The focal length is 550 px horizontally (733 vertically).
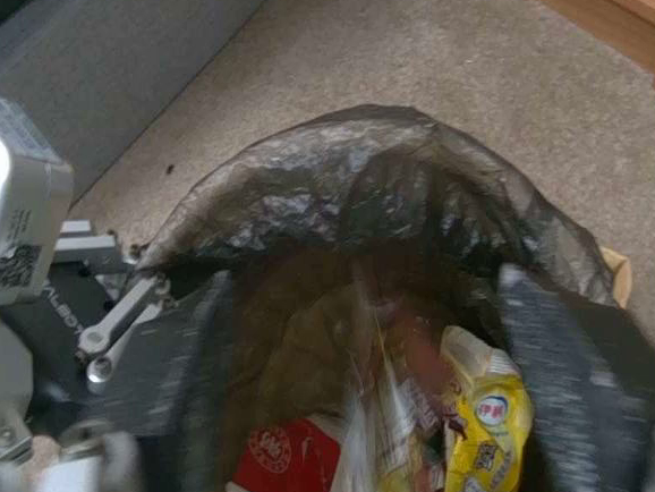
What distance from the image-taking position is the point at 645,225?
57.6cm

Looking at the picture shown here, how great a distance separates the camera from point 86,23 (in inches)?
25.42

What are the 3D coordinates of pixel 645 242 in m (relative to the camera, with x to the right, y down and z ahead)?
(0.327, -0.003, 0.568)

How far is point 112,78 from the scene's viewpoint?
69.7cm

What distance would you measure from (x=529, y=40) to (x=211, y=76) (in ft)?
1.396

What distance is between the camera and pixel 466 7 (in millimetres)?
756

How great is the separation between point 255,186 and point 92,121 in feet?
1.713

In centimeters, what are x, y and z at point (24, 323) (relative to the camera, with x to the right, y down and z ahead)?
(-12.7, 2.4, 22.7)

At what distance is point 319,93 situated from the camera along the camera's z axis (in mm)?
738

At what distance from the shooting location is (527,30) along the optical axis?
720mm

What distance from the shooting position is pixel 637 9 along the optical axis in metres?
0.623

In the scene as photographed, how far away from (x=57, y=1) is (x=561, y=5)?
604 millimetres

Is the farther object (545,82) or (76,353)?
(545,82)

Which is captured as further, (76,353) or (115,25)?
(115,25)

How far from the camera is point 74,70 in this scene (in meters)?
0.658

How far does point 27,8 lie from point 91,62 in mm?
76
